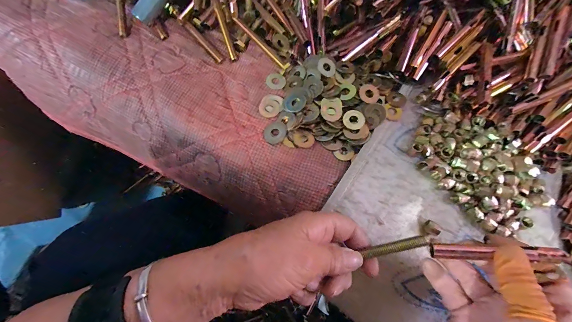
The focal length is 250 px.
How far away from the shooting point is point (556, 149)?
0.906 ft

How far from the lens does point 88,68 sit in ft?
0.999

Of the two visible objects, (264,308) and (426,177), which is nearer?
(426,177)

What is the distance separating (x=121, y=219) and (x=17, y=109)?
1.235 feet

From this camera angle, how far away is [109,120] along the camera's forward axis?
32.1cm

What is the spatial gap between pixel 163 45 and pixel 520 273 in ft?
1.332

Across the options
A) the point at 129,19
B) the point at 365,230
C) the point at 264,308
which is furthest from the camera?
the point at 264,308

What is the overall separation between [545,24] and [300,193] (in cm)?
34.0

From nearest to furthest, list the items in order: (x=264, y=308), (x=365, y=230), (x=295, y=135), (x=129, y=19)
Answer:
(x=365, y=230)
(x=295, y=135)
(x=129, y=19)
(x=264, y=308)

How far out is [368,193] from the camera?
0.262 metres

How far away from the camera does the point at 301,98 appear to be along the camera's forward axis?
29.5 cm

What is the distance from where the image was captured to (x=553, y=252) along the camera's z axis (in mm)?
177

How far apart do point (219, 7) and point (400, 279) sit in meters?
0.383

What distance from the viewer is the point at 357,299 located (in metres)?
0.247

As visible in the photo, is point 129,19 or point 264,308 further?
point 264,308

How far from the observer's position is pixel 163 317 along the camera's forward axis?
169 millimetres

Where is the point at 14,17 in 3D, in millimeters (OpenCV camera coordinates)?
(-323, -171, 301)

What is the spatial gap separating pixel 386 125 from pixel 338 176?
3.35 inches

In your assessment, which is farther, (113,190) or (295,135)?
(113,190)

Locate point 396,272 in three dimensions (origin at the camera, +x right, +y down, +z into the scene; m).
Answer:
(0.105, 0.106, 0.240)

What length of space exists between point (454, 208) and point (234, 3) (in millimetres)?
351

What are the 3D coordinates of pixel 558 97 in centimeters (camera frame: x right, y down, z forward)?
(30.3, -7.1, 28.1)

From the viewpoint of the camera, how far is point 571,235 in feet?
0.861
